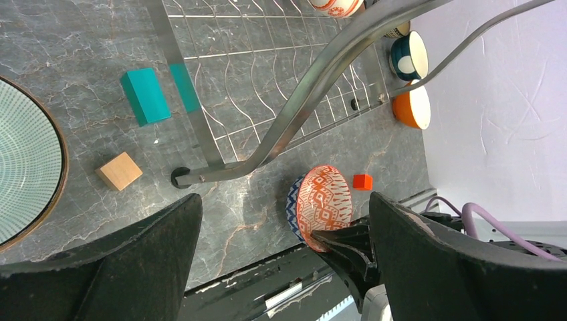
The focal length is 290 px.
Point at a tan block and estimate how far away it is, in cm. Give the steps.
Location: (119, 172)
Endpoints: (110, 160), (128, 184)
Span in pixels = √((128 - 110)² + (184 - 160)²) = 30 px
Real span ≈ 2.5 cm
Distance = focal length · real span / span in pixels = 290 · 2.5 / 30 = 24.2 cm
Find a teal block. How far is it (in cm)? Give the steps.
Location: (138, 80)
Endpoints: (135, 70), (155, 122)
Span in pixels = √((155 - 135)² + (122 - 70)²) = 56 px
Real span ≈ 5.0 cm
Distance = focal length · real span / span in pixels = 290 · 5.0 / 56 = 25.9 cm
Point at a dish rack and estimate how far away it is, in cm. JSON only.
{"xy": [266, 58], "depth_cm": 41.8}
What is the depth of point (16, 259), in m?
0.217
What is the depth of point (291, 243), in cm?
41.6
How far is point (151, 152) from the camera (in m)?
0.293
